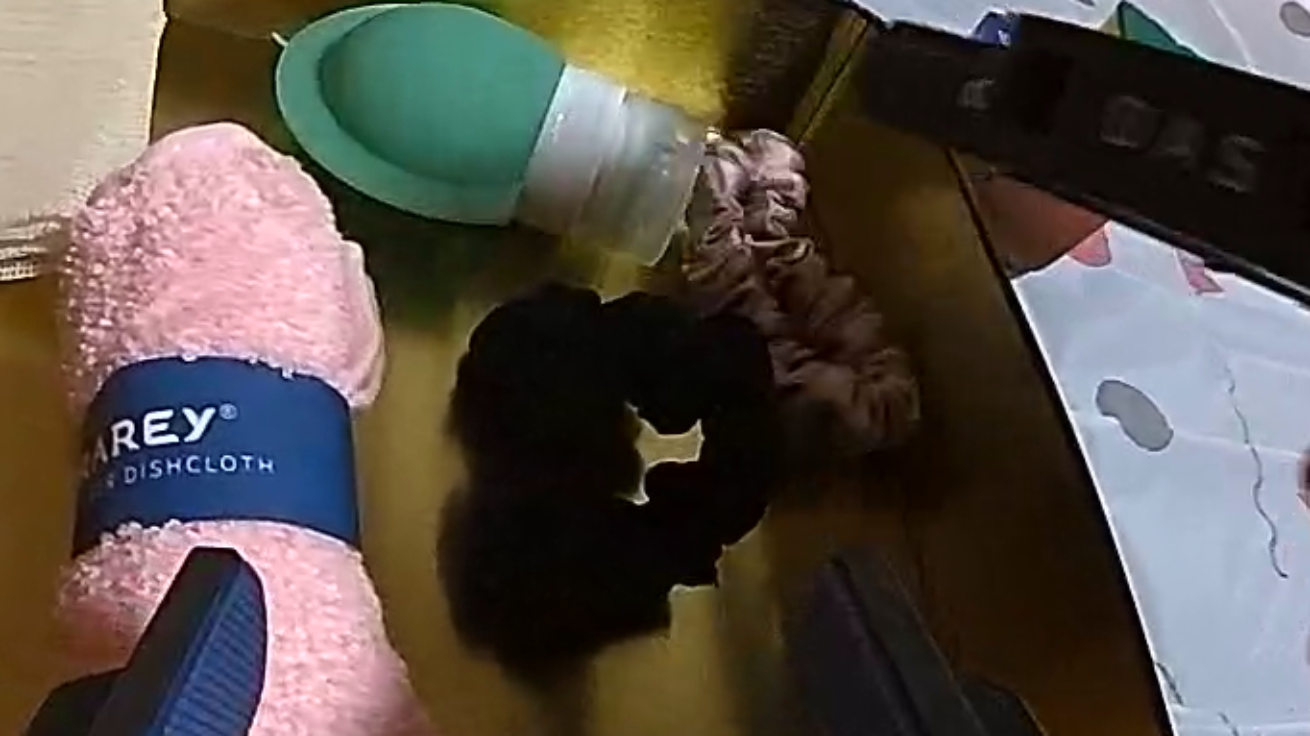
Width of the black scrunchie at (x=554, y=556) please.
About 0.055 m across.
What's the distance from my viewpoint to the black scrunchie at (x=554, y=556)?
0.200 m or so.
